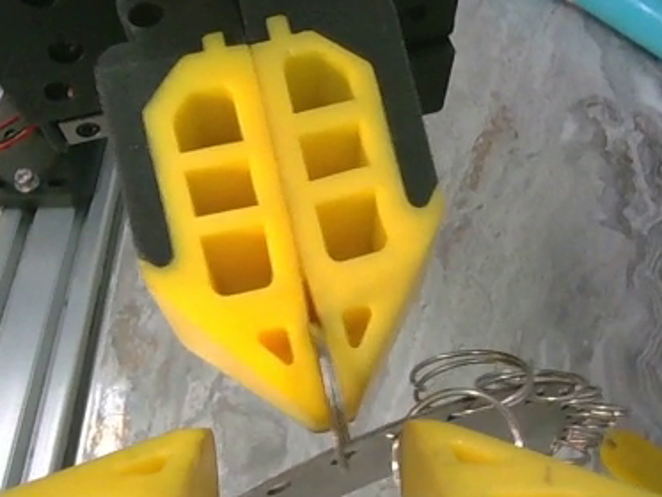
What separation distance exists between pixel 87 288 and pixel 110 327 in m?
0.028

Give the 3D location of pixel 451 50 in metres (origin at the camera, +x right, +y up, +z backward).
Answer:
(0.029, 0.048, -0.166)

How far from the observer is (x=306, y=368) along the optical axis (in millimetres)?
109

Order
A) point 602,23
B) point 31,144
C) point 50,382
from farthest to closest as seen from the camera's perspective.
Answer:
point 602,23
point 31,144
point 50,382

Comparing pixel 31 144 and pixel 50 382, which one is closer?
pixel 50 382

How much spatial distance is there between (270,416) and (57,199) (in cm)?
17.1

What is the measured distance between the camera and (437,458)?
81 mm

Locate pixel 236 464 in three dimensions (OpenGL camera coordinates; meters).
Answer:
(-0.040, -0.090, -0.295)

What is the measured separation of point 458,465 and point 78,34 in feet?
0.337

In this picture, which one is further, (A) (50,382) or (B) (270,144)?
(A) (50,382)

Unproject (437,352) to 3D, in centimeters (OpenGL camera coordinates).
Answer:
(4.8, -4.7, -32.4)

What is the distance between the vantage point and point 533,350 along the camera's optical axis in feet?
1.066

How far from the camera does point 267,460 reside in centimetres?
29.6

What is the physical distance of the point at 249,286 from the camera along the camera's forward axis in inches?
4.72

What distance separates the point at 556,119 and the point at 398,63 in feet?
1.061

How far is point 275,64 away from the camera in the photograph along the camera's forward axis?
113 mm

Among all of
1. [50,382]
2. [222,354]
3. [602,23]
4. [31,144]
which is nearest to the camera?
[222,354]

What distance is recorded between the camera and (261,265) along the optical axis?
0.117m

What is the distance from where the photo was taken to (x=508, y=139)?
1.320 feet

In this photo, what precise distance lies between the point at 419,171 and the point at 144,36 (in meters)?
0.053

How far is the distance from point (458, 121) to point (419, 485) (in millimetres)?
350

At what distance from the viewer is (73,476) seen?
77mm

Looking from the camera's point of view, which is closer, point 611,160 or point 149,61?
point 149,61
